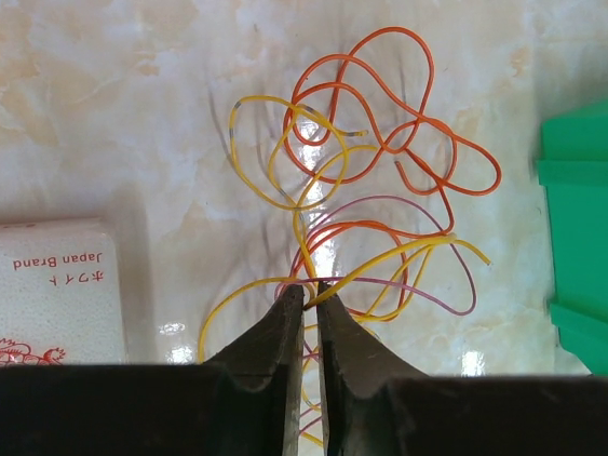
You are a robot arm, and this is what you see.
Input: Which one is farther, camera-wise: the surface at column 550, row 273 or the surface at column 83, row 16? Reply in plain English.
Output: As for the surface at column 550, row 273 and the surface at column 83, row 16, the farther away is the surface at column 550, row 273.
Input: Which one is farther, camera-wise: the surface at column 78, row 204 or the surface at column 339, row 245? Reply in plain English.
Output: As for the surface at column 78, row 204 and the surface at column 339, row 245, the farther away is the surface at column 339, row 245.
Input: Which one is farther, camera-wise: the surface at column 173, row 338 or the surface at column 401, row 183? Reply in plain English.
Output: As for the surface at column 173, row 338 and the surface at column 401, row 183, the farther away is the surface at column 401, row 183.
Input: Depth estimate for the surface at column 326, row 10, please. Reply in plain English.
Output: In camera coordinates, the surface at column 326, row 10 has a depth of 7.1 inches.
Input: How far does the surface at column 401, row 183 sit from the surface at column 83, row 16? Reply in plain English.
Output: The distance separating the surface at column 83, row 16 and the surface at column 401, row 183 is roughly 5.8 inches.
